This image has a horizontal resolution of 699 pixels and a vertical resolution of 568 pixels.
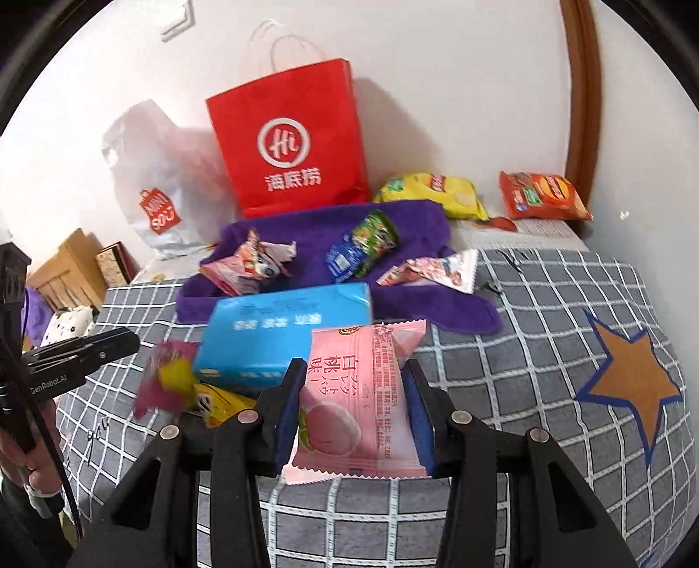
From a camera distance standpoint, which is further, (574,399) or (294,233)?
(294,233)

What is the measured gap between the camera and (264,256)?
1.010 feet

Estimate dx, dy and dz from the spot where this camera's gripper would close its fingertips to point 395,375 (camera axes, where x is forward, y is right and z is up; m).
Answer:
(-0.031, 0.014, 0.007)

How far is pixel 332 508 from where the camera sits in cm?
14.6

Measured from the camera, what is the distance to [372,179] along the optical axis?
49.7 centimetres

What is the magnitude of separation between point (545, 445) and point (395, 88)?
0.522 meters

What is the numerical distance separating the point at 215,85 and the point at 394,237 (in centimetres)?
46.7

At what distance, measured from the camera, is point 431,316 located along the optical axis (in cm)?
26.0

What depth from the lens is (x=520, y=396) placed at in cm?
18.8

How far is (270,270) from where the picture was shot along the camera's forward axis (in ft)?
1.011

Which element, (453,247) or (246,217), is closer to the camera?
(453,247)

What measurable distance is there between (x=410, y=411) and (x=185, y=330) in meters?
0.326

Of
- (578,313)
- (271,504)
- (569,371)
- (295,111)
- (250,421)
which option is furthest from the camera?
(295,111)

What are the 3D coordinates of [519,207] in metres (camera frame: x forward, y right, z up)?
(0.393, 0.290, 0.159)

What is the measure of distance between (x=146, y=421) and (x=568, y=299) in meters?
0.508

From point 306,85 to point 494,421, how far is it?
0.449 metres

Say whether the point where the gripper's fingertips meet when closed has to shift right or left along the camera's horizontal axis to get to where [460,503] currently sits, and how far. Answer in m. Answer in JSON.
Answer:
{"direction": "right", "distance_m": 0.023}

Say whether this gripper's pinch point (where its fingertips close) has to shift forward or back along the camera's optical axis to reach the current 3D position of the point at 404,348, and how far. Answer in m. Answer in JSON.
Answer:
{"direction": "back", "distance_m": 0.019}

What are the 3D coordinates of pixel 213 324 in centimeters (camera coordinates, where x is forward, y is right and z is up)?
(22.4, -13.0, -2.5)

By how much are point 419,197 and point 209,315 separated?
0.355 meters

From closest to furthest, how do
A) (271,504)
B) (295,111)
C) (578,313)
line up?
(271,504), (578,313), (295,111)

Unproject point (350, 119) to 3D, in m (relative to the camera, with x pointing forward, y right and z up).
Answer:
(0.323, -0.006, 0.252)

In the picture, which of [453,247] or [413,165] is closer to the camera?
[453,247]

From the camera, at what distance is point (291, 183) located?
406 mm

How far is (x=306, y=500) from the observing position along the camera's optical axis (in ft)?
0.500

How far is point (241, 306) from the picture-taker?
0.771 ft

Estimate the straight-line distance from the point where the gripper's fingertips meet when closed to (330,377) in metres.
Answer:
0.031
